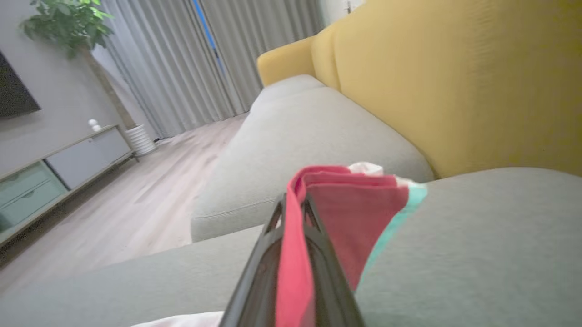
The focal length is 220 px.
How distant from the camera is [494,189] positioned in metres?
0.273

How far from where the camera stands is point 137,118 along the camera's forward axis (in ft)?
10.848

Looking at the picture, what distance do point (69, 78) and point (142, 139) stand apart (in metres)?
0.956

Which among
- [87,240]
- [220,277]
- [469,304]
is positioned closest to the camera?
[469,304]

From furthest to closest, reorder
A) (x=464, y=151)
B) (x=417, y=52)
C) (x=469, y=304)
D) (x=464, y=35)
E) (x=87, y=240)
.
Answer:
(x=87, y=240) > (x=417, y=52) > (x=464, y=151) > (x=464, y=35) > (x=469, y=304)

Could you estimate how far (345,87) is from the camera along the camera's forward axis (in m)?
1.175

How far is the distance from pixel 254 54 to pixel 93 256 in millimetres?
2986

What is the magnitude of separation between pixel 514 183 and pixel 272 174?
402 mm

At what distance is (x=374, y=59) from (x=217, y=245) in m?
0.685

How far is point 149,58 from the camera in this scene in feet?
10.197

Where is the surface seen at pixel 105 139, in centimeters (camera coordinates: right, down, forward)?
(-194.4, -43.9, 228.9)

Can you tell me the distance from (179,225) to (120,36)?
3.370 meters

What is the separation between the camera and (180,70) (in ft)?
10.439

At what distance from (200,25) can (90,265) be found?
3.132 meters

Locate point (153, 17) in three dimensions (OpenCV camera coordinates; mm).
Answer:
(-1823, -2182, 2877)

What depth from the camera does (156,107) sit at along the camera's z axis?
3408mm

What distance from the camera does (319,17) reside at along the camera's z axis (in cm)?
291.9

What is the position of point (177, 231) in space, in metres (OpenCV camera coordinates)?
(-0.563, 0.247, 1.103)

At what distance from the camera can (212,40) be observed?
302.3 cm

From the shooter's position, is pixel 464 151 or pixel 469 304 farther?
pixel 464 151

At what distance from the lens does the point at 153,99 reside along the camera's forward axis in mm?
3352

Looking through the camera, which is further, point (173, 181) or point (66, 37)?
point (66, 37)

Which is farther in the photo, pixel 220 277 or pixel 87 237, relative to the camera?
pixel 87 237
